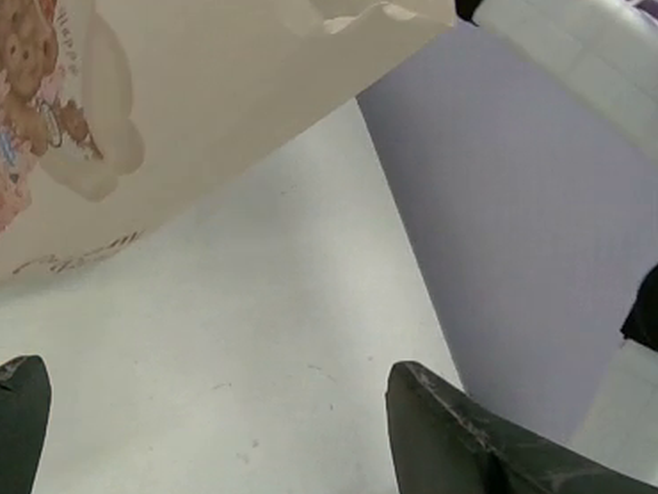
the spot at pixel x=561, y=96 camera depth - 748 mm
3D dist the spot at pixel x=185, y=13 to the spot at pixel x=240, y=217 - 350 mm
depth of the spot at pixel x=185, y=13 - 239 mm
less depth (the spot at pixel x=240, y=400 vs the spot at pixel x=454, y=439) - the spot at pixel x=454, y=439
distance camera to the spot at pixel x=383, y=95 - 850 mm
estimated 3D distance, the spot at pixel x=383, y=95 to the spot at pixel x=561, y=96 - 200 mm
the spot at pixel x=408, y=477 camera depth - 130 mm
